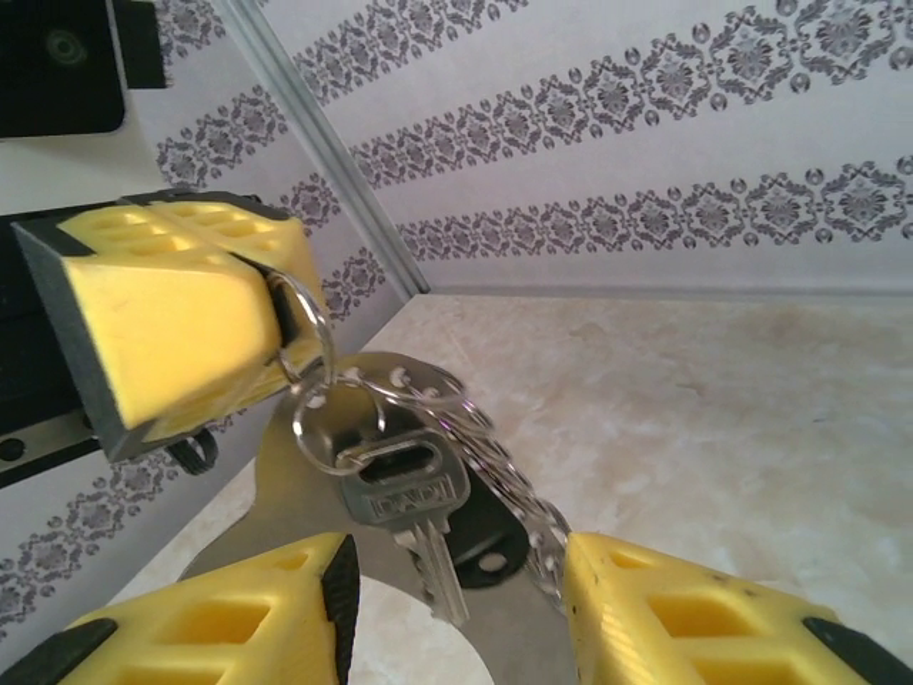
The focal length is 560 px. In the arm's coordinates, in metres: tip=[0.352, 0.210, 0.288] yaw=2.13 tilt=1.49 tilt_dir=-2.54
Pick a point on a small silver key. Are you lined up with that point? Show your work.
Small silver key: pixel (414, 484)
Where the gripper would land if it went straight down: below the image
Offset right in the image ≈ -0.010 m
Offset up in the image ≈ 0.023 m
Image right, in the arm's axes = (cos(yaw), sin(yaw)) = (cos(2.13), sin(2.13)) = (-0.531, 0.848)
Image up, in the arm's axes = (-sin(yaw), cos(yaw)) = (-0.848, -0.531)
Move = offset right · image right + offset up · image up = -0.010 · (-0.531, 0.848) + 0.023 · (-0.848, -0.531) = (-0.014, -0.021) m
New position = tip + move = (0.352, 0.210) + (-0.014, -0.021) = (0.338, 0.189) m
Length of the move = √((-0.014)² + (-0.021)²) = 0.025 m
Lined up (within 0.02 m)? 0.025 ≥ 0.02, so no
